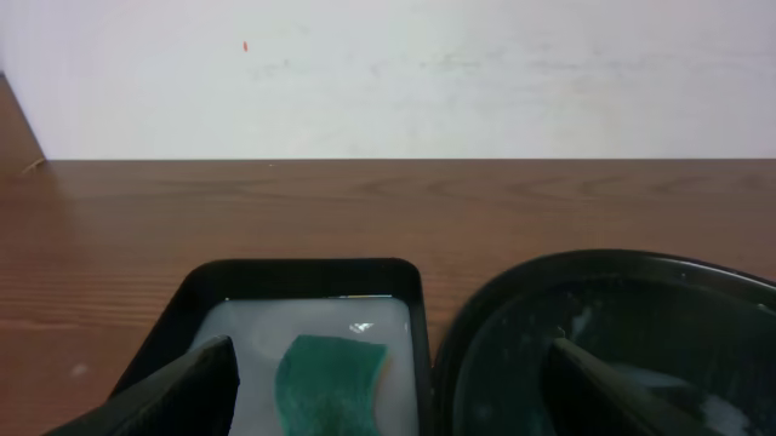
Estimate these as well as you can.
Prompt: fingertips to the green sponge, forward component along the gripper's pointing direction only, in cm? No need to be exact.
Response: 11

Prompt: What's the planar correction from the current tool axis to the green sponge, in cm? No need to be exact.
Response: left 4 / down 12

